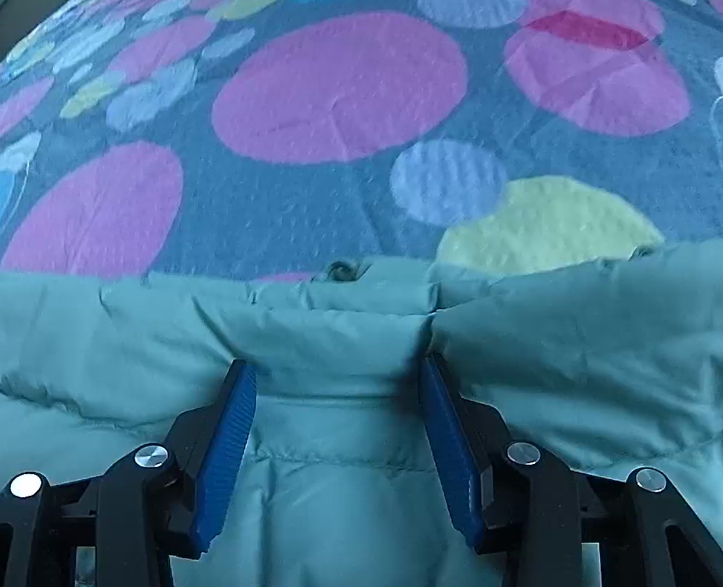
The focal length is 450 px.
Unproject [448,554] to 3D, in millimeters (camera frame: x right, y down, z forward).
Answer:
(24, 70, 102)

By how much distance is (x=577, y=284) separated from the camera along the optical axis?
10.5 centimetres

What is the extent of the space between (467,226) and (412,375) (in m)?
0.069

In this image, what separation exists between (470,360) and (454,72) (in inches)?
6.97

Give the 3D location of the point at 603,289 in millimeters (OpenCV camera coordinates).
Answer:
(62, 0, 102)

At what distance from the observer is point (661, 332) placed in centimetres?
9.6

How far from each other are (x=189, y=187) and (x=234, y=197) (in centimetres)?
3.1

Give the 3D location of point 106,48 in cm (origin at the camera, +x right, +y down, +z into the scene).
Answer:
(-28.5, -27.0, 38.1)

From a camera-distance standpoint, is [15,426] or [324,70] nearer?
[15,426]

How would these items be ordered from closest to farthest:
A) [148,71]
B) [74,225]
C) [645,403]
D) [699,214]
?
[645,403] < [699,214] < [74,225] < [148,71]

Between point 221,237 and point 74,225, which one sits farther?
point 74,225

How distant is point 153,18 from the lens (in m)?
0.402

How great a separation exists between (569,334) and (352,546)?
8.0 centimetres

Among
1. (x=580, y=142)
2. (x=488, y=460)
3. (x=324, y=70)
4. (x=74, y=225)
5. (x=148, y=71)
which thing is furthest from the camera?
(x=148, y=71)

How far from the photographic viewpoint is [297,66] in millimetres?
253

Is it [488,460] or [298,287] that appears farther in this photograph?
[298,287]

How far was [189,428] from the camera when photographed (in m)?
0.088

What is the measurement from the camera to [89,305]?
134 mm

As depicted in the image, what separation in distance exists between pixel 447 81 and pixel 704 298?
0.589ft

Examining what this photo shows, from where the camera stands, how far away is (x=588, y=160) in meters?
0.176

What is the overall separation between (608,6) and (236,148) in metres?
0.292

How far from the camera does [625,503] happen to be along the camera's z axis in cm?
6.5

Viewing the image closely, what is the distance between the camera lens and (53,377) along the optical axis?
0.129m
